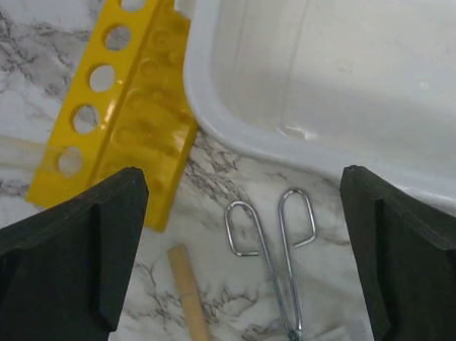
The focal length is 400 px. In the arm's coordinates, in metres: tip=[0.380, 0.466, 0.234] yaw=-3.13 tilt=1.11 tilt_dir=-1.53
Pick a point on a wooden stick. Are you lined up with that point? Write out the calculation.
Wooden stick: pixel (179, 261)
Spot straight below the gripper: (268, 203)
Error right in the image: about -0.075 m
Error up in the image: about -0.047 m
Image right, in the arm's axes = (cos(yaw), sin(yaw)) = (cos(-3.13), sin(-3.13)) = (-1.000, -0.012)
Image up, in the arm's axes = (-sin(yaw), cos(yaw)) = (0.012, -1.000)
Move = error right * image right + error up * image up = -0.075 * (-1.000, -0.012) + (-0.047) * (0.012, -1.000) = (0.074, 0.048) m
Target = tip + move = (0.380, 0.466) + (0.074, 0.048) = (0.454, 0.514) m
Length of the move = sqrt(0.074^2 + 0.048^2) = 0.088 m
Lined up (within 0.02 m)? 0.088 >= 0.02, so no
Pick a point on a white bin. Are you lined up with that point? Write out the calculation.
White bin: pixel (386, 25)
Spot straight below the gripper: (268, 203)
Error right in the image: about 0.113 m
Error up in the image: about 0.162 m
Image right, in the arm's axes = (cos(yaw), sin(yaw)) = (cos(-3.13), sin(-3.13)) = (-1.000, -0.012)
Image up, in the arm's axes = (-sin(yaw), cos(yaw)) = (0.012, -1.000)
Move = error right * image right + error up * image up = 0.113 * (-1.000, -0.012) + 0.162 * (0.012, -1.000) = (-0.111, -0.163) m
Target = tip + move = (0.380, 0.466) + (-0.111, -0.163) = (0.269, 0.303) m
Length of the move = sqrt((-0.111)^2 + (-0.163)^2) = 0.197 m
Lined up (within 0.02 m)? 0.197 >= 0.02, so no
